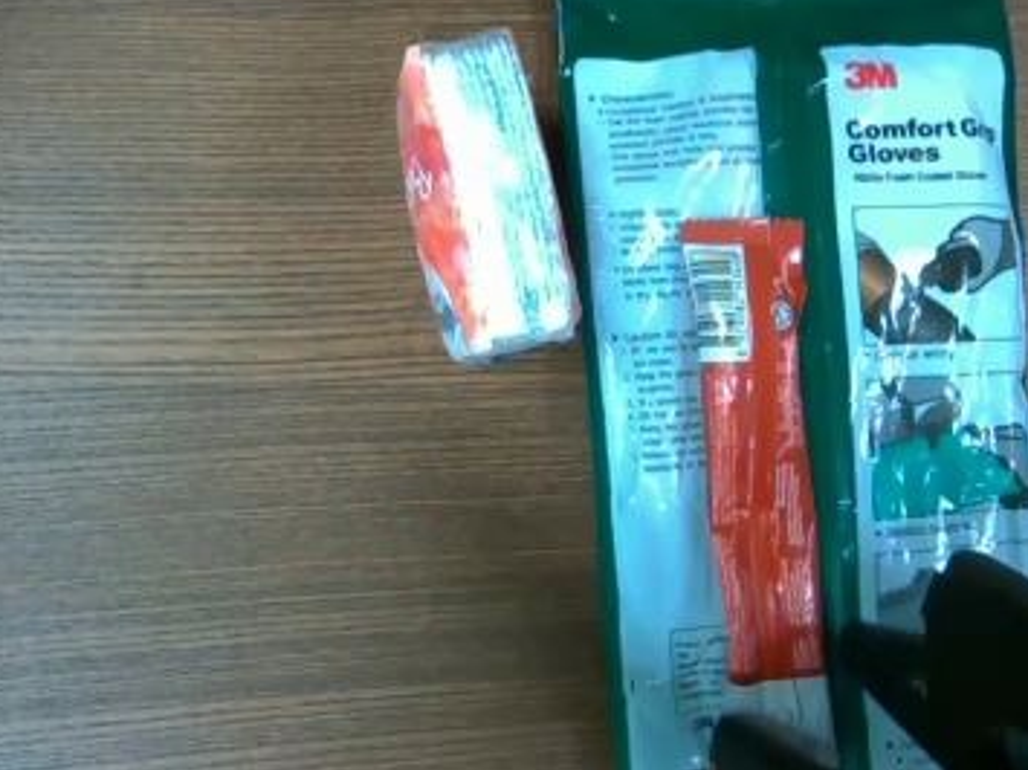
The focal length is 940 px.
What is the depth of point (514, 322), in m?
0.208
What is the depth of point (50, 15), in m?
0.256
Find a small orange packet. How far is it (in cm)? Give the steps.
Pixel: (742, 256)
Opposite edges: (743, 221), (766, 678)
Apparent size = sqrt((766 - 743)^2 + (678 - 221)^2) = 458 px
True size: about 11.8 cm
Depth = focal length * true size / apparent size = 940 * 11.8 / 458 = 24.2 cm
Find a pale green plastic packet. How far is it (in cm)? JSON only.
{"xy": [786, 70], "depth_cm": 26.4}
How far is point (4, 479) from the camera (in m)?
0.244
